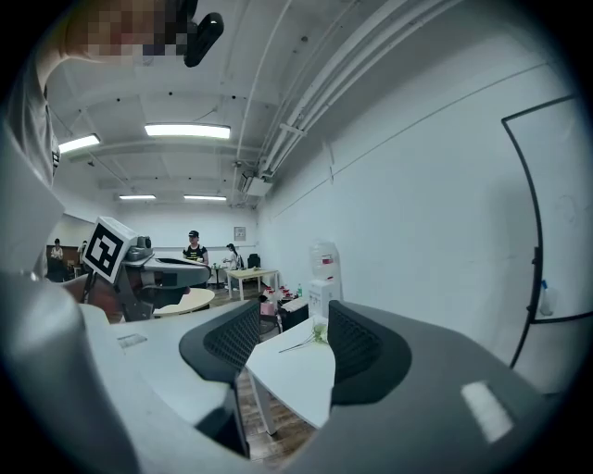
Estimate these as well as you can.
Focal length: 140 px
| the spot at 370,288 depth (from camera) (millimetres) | 1194 |
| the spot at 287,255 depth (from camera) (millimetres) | 2839 |
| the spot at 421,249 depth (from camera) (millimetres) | 809 |
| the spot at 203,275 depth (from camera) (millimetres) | 189 |
